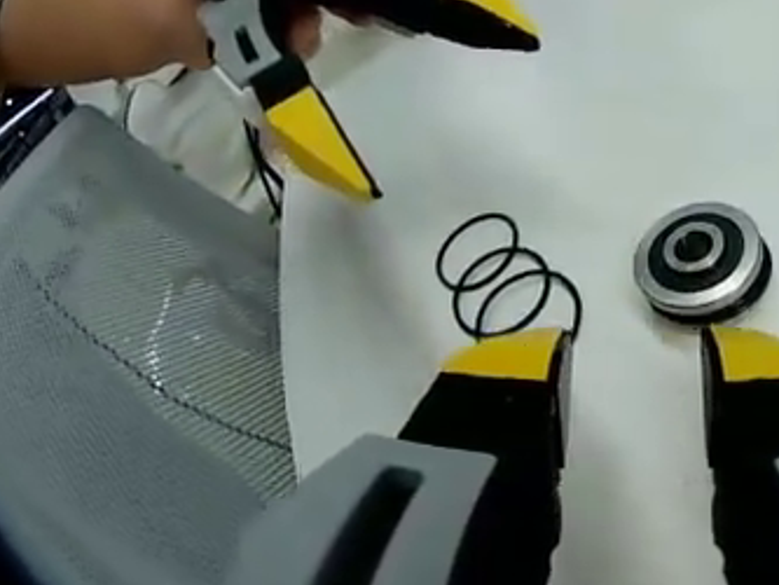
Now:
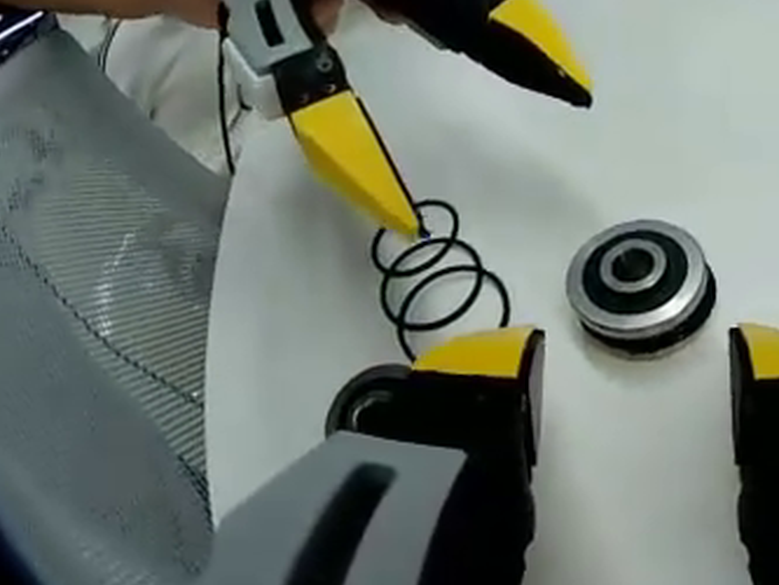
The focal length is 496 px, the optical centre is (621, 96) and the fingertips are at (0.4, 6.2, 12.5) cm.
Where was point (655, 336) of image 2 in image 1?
[720, 309]
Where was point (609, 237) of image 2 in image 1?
[669, 223]
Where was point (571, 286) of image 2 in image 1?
[638, 272]
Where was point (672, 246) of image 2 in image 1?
[728, 225]
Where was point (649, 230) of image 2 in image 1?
[705, 212]
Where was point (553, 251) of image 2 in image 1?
[612, 244]
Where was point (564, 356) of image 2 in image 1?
[636, 338]
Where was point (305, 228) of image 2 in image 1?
[356, 256]
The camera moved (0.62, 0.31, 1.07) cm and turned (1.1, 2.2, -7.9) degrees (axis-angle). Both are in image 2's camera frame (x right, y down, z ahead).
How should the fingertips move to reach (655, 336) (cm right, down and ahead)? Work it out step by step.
Match in image 1: (720, 309)
Lens distortion: too large to triangulate
Depth ≈ 12.4 cm
Right of the camera ≈ 0.9 cm
Down from the camera ≈ 6.6 cm
From the fingertips = (right, down, depth) - fingertips = (0.9, 6.6, 12.4) - (0.4, 6.2, 12.5) = (0.5, 0.4, -0.1) cm
Between the fingers? yes
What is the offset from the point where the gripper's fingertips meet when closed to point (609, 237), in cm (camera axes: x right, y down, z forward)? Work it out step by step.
Match in image 1: (669, 223)
Lens distortion: too large to triangulate
Depth ≈ 14.8 cm
Right of the camera = (x - centre x) × depth / focal length = (609 - 621) × 14.8 / 496 = -0.4 cm
Down from the camera = (y - centre y) × depth / focal length = (237 - 96) × 14.8 / 496 = 4.2 cm
From the fingertips = (right, down, depth) - fingertips = (-0.4, 4.2, 14.8) - (0.4, 6.2, 12.5) = (-0.8, -2.0, 2.3) cm
Between the fingers? no
